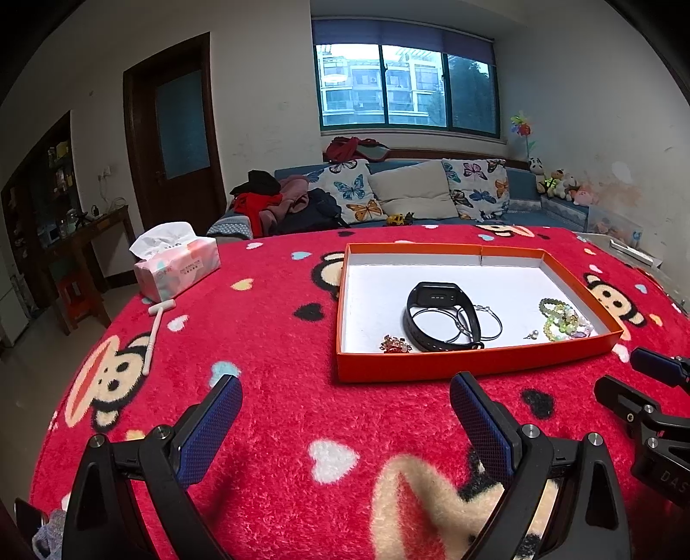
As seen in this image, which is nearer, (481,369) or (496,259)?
(481,369)

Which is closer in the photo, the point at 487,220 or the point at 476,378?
the point at 476,378

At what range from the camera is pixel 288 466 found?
0.136 metres

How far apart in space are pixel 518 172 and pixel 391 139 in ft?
3.987

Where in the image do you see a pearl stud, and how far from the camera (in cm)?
(534, 335), 21.1 cm

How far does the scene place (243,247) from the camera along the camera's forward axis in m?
0.457

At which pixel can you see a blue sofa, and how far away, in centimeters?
[522, 185], 177.0 centimeters

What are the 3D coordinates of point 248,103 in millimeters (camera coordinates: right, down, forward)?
(-711, -1439, 1448)

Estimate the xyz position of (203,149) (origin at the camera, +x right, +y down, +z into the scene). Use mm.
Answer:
(-1235, -1301, 1785)

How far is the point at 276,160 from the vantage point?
173.5 centimetres

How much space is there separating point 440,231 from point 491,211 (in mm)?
1606

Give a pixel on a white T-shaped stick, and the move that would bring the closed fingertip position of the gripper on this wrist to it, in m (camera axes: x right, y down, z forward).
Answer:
[153,331], offset (-0.222, 0.002, 0.116)

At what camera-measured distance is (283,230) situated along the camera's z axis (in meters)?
1.394

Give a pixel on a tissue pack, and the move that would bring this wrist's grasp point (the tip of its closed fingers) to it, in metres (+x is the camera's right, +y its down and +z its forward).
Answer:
(177, 267), offset (-0.231, -0.079, 0.178)

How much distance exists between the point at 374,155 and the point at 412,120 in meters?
1.054

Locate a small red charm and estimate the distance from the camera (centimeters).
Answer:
[395, 344], 21.7 centimeters

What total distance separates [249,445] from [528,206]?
250.9 cm

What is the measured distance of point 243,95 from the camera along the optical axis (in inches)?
55.40

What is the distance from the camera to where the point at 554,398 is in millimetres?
152

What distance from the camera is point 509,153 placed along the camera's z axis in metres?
2.203

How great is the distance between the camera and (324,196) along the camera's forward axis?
1474 millimetres

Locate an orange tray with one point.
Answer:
(469, 365)
